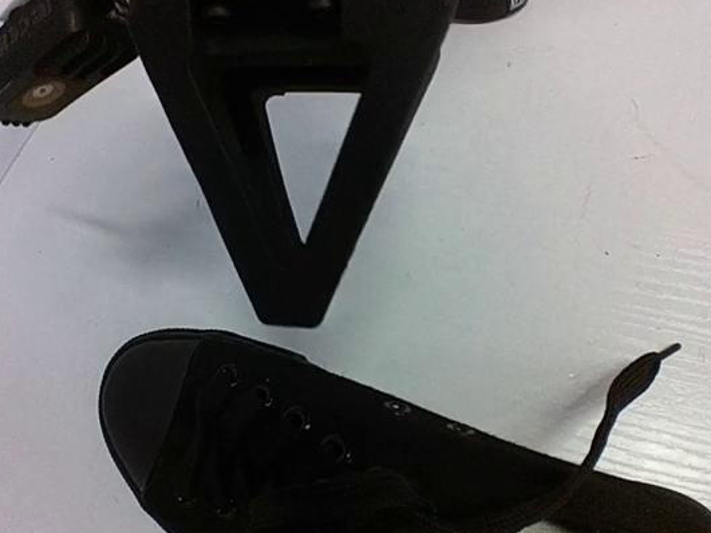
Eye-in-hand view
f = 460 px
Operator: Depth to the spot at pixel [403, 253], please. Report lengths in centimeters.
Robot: Somewhere near 19.9 cm.
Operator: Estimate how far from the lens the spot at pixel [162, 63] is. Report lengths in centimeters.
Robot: It's roughly 8.2 cm from the lens.
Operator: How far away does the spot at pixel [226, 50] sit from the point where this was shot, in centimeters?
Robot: The depth is 8.3 cm.
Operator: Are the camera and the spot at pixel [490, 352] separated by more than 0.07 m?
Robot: Yes.
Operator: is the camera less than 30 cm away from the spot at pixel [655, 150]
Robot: Yes.
